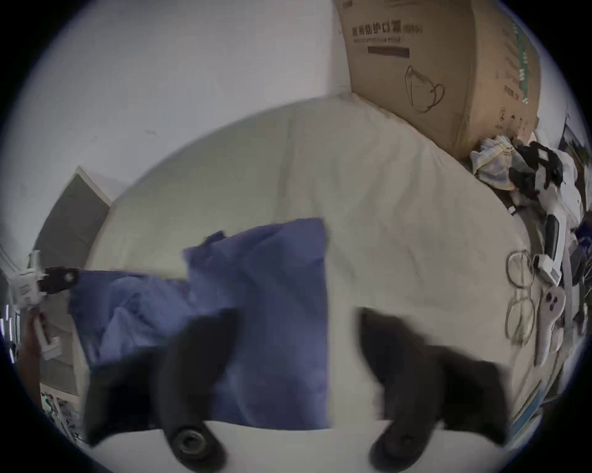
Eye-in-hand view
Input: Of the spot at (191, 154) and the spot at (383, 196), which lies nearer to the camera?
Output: The spot at (383, 196).
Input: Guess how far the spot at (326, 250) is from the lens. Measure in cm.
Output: Approx. 20 cm.
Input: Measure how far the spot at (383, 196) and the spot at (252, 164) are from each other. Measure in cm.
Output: Approx. 27 cm.
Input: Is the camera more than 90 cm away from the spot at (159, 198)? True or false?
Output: False.
